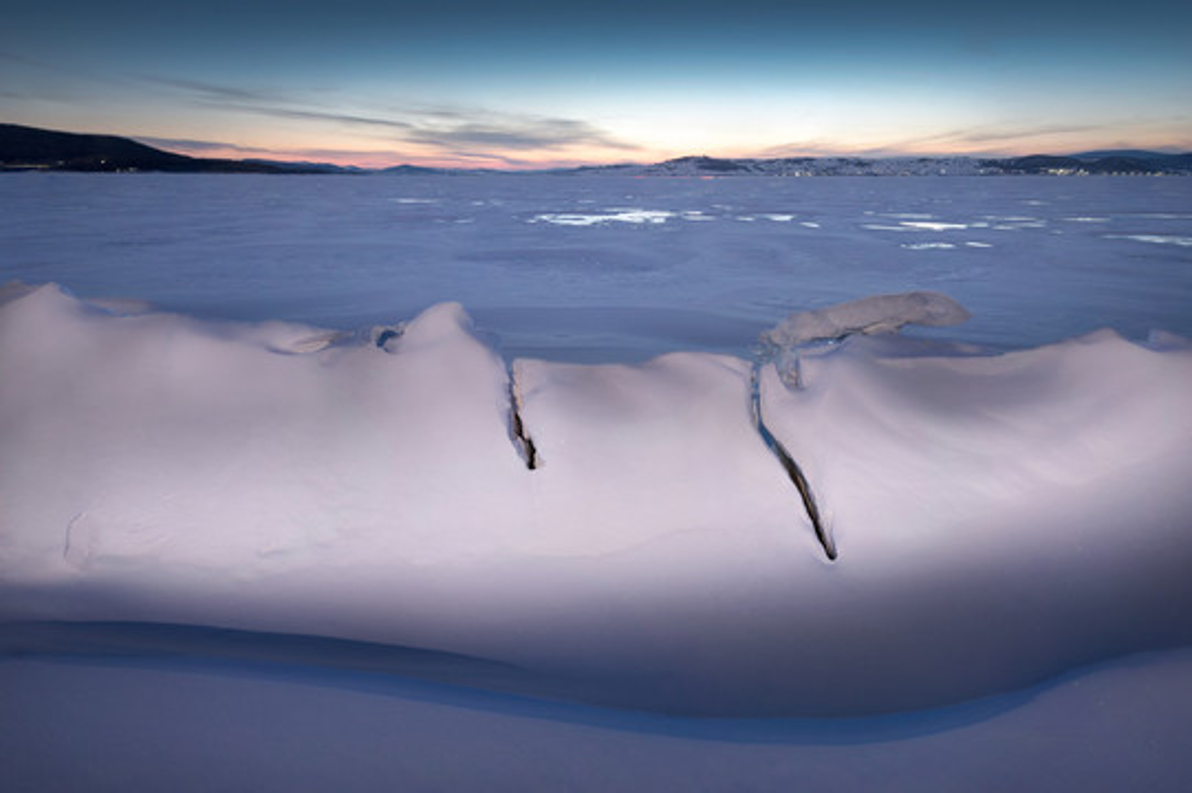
[request] From this vantage point, how far off is the ice chunk in metres?
[reply] 4.63 metres
